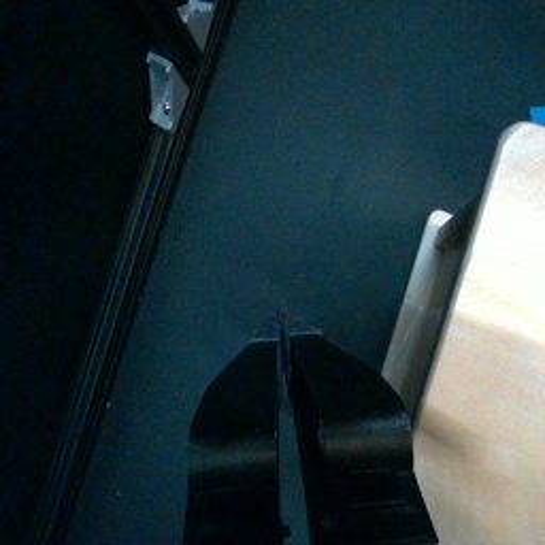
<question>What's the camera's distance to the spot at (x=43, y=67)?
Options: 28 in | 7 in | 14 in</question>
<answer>7 in</answer>
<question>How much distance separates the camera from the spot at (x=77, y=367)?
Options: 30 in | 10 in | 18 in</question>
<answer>10 in</answer>
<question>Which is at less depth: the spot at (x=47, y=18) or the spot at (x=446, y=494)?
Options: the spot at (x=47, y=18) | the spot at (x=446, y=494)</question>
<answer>the spot at (x=446, y=494)</answer>
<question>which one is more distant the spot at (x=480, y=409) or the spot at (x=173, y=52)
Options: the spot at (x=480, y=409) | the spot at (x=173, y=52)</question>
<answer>the spot at (x=173, y=52)</answer>
